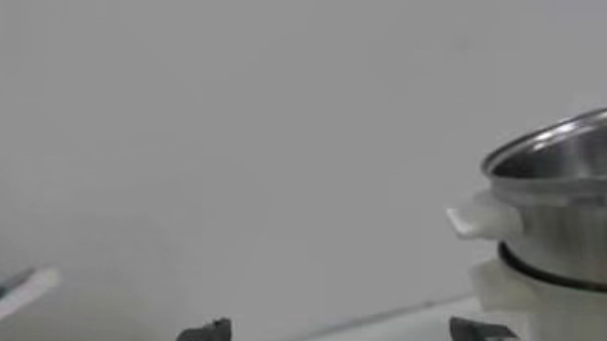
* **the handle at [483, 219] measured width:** 4.5 centimeters
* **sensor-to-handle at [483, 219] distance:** 38.8 centimeters
